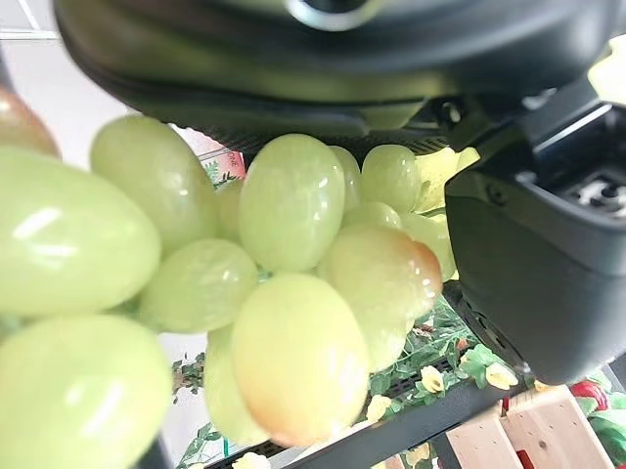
**Question:** Guess how far pixel (392, 354) is from the lens. Answer in inches. Leave out the unit.
**Answer:** 2.8

**Question:** dist pixel (392, 354) to pixel (280, 233), in inches? Leave out the unit.
**Answer:** 1.5

**Question:** distance camera pixel (433, 260)
Answer in inches. Leave out the unit.
**Answer:** 2.9

**Question:** What distance separates pixel (198, 284) from the camera, in inches? Leave out the unit.
**Answer:** 2.4

**Question:** If you measured straight from pixel (433, 260) to pixel (287, 240) with a ruler, what would you get, in inches? Leave out the unit.
**Answer:** 1.4

**Question:** So how far is pixel (252, 177) from pixel (610, 289), in inches? Leave out the unit.
**Answer:** 2.7

**Question:** Find the distance between pixel (610, 289) and the camera. Answer in inches. Leave out the unit.
**Answer:** 2.0

